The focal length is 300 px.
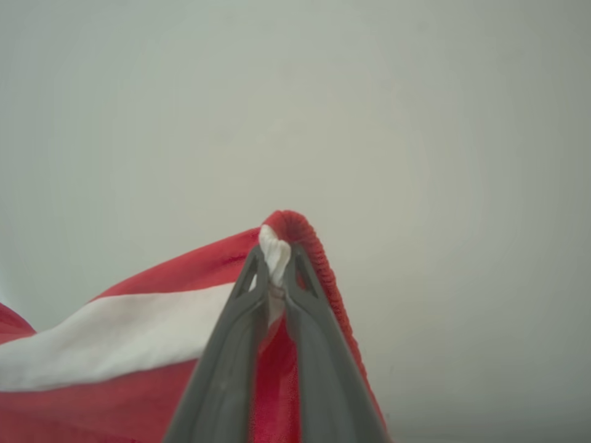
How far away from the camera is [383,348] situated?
1.529ft

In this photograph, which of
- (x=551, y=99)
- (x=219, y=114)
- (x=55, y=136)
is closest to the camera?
(x=551, y=99)

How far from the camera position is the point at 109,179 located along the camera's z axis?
0.526 meters

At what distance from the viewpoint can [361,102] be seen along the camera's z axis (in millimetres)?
401

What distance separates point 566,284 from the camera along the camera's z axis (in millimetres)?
380

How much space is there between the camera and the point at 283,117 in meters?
0.430

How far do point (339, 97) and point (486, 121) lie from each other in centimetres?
18.2

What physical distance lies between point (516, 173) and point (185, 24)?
48.2 cm

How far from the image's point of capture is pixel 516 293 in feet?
1.323

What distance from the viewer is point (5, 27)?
0.497m

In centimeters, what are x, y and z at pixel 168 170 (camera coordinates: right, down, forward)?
(-20.9, -8.3, 49.5)

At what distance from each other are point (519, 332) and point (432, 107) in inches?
13.00

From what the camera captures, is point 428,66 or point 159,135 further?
point 159,135

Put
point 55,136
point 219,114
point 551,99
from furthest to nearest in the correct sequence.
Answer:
point 55,136 → point 219,114 → point 551,99

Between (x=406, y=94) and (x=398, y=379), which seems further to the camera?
(x=398, y=379)

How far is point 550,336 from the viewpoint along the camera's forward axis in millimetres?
397

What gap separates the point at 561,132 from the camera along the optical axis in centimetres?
35.5

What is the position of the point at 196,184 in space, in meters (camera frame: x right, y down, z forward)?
(-0.162, -0.059, 0.491)

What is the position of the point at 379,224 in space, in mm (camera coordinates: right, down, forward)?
(119, 5, 433)

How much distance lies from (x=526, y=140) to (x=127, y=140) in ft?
1.866

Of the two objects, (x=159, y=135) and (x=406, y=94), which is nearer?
(x=406, y=94)

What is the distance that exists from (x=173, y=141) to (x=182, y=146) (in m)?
0.017

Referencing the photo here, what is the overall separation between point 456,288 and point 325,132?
0.286 metres
